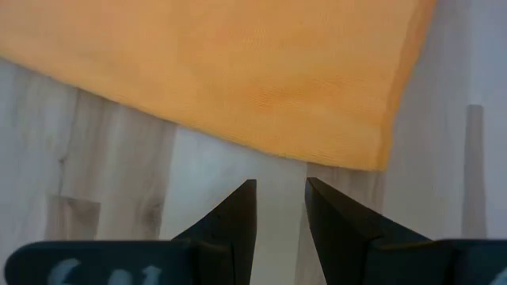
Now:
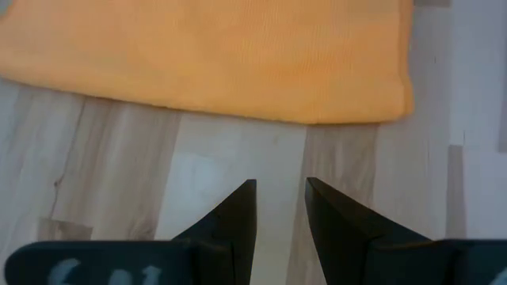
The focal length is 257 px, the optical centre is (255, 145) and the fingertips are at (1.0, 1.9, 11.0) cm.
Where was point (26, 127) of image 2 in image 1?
[26, 107]
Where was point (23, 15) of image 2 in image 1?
out of view
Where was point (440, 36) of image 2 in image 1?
out of view
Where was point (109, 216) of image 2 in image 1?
[116, 194]
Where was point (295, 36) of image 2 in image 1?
out of view
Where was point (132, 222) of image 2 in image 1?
[140, 197]
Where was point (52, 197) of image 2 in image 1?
[59, 173]
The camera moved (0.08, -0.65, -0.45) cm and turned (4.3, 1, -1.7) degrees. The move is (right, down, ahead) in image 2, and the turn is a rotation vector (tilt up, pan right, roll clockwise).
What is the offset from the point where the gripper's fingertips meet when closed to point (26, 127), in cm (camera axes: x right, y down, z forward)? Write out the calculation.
In image 1: (26, 107)
Lens distortion: small
Corrected for the turn = (26, 107) rotated by (-4.3, -1, 1.7) degrees = (21, 119)
Disparity in y = 119 − 127 = -8 px, too small to triangulate
Depth by eye ≈ 18.9 cm
Right of the camera ≈ -17.1 cm
Down from the camera ≈ -1.3 cm
Offset = (right, down, depth) − fingertips = (-17.1, -1.3, 18.9) − (1.0, 1.9, 11.0) = (-18.1, -3.2, 7.9) cm
Between the fingers? no
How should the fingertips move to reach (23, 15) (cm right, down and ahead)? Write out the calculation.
In image 1: out of view, so can't triangulate
Depth by eye ≈ 21.0 cm
Right of the camera ≈ -19.2 cm
Down from the camera ≈ -10.8 cm
Offset = (right, down, depth) − fingertips = (-19.2, -10.8, 21.0) − (1.0, 1.9, 11.0) = (-20.2, -12.7, 10.0) cm
Between the fingers? no
